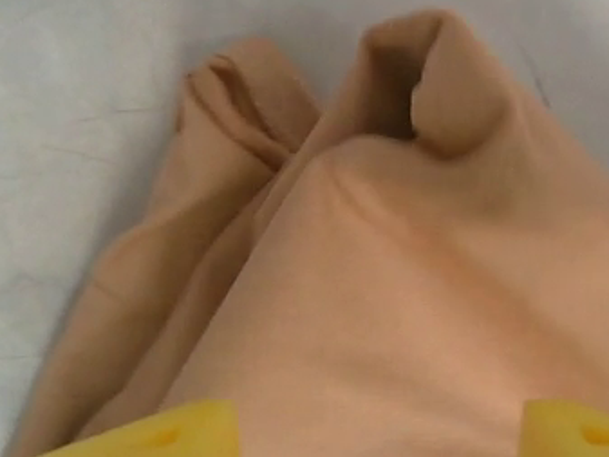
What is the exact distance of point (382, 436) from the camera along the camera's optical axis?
167 millimetres

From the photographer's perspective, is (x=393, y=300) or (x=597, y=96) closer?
(x=393, y=300)

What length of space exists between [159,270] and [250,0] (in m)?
0.061

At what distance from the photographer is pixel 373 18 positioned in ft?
0.521

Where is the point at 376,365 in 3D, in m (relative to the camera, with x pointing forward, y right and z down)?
(0.156, 0.016, 0.030)

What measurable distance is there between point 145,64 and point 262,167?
1.29 inches

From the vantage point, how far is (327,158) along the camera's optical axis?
0.462 feet

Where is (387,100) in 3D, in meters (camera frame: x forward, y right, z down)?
(0.152, 0.018, -0.028)

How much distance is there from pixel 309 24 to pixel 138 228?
0.058 metres

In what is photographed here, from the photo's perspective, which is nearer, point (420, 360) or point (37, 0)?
point (37, 0)

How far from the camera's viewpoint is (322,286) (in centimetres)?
14.6

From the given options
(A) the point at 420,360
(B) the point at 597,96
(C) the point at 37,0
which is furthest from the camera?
(B) the point at 597,96

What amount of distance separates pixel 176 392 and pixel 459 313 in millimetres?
61

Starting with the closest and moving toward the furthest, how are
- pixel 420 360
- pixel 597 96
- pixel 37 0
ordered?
pixel 37 0 → pixel 420 360 → pixel 597 96

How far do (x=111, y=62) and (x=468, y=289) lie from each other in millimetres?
88

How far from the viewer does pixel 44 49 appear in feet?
0.458

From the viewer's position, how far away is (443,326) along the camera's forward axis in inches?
6.08

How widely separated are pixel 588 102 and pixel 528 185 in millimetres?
60

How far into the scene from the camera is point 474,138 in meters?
0.142

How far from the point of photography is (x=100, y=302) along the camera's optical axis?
0.521 ft

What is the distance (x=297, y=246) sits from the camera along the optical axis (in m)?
0.143

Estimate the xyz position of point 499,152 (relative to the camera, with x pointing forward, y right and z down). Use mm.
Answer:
(140, 40, -15)
